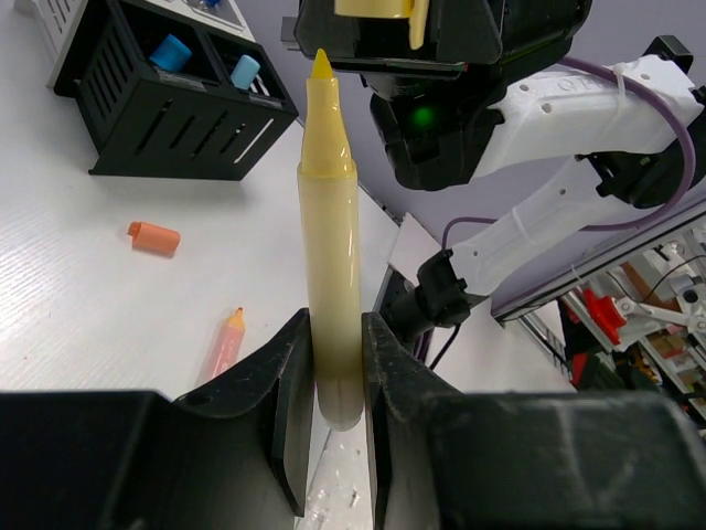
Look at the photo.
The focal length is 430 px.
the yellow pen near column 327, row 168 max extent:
3.9in
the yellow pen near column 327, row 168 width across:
0.5in
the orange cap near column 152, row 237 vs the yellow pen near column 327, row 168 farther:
The orange cap
